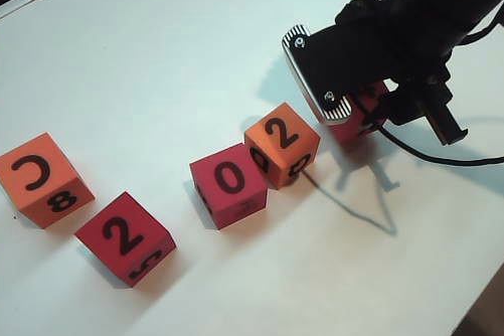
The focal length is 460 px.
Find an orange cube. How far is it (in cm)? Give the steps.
Pixel: (46, 189)
Edge pixels: (19, 146), (64, 215)
Apparent size = √((64 - 19)² + (215 - 146)²) = 82 px
Real size ≈ 6.8 cm
Distance = focal length × real size / apparent size = 460 × 6.8 / 82 = 38.1 cm
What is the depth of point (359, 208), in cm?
45.7
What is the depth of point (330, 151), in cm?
47.8
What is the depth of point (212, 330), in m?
0.393
